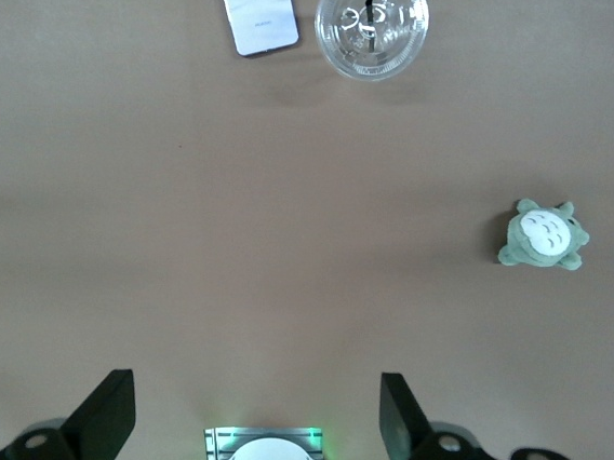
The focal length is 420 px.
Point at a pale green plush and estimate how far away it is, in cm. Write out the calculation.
Position in the image: (544, 234)
Endpoints: (542, 265), (547, 208)
Size in pixels = sqrt((547 - 542)^2 + (265 - 208)^2) = 57 px
True size: about 7.3 cm
Depth = focal length * true size / size in pixels = 420 * 7.3 / 57 = 53.8 cm
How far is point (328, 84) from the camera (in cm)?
52.0
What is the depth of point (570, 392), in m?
0.673
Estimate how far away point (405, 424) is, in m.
0.115
